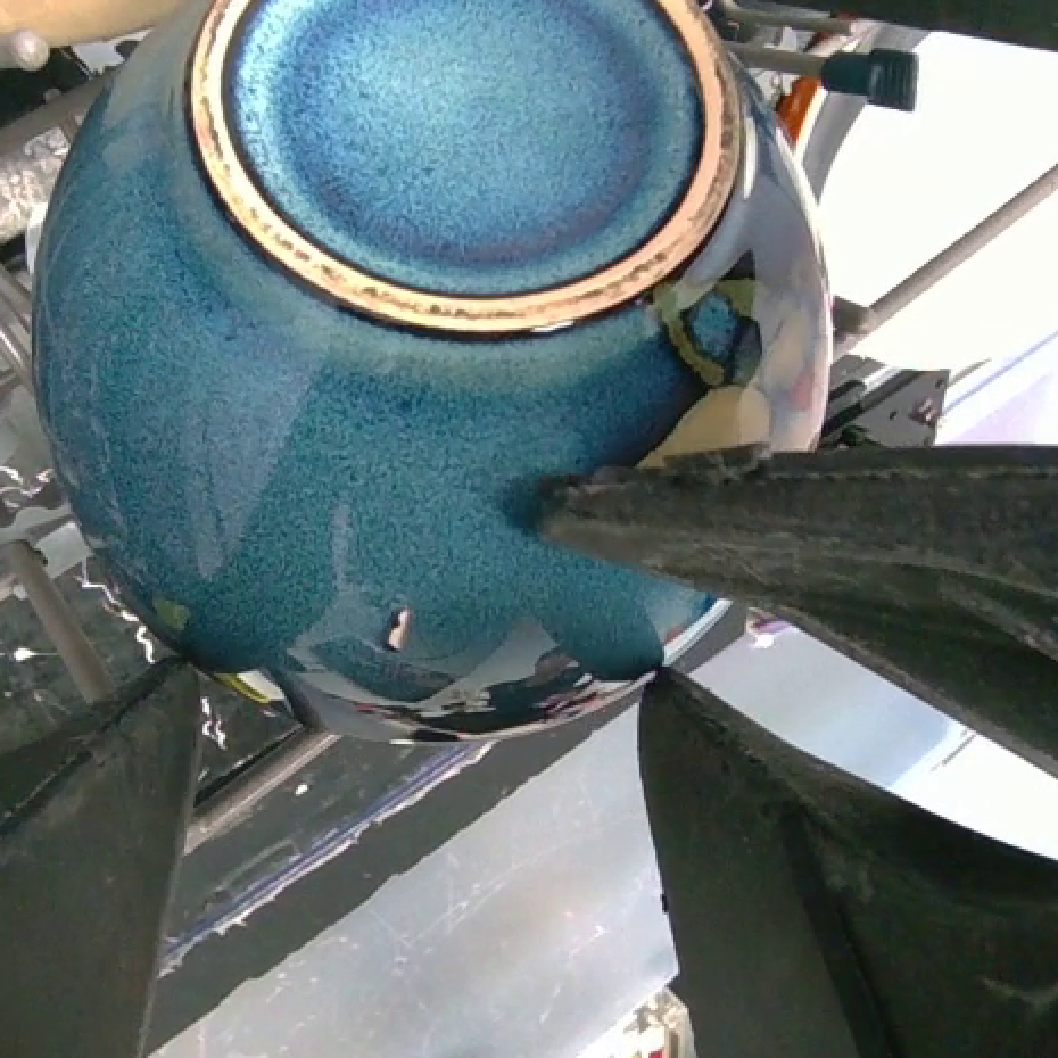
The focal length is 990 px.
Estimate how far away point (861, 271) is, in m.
0.304
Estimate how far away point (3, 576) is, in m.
0.281
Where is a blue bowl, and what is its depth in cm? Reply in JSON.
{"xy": [431, 262], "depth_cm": 9.9}
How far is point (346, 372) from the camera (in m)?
0.099
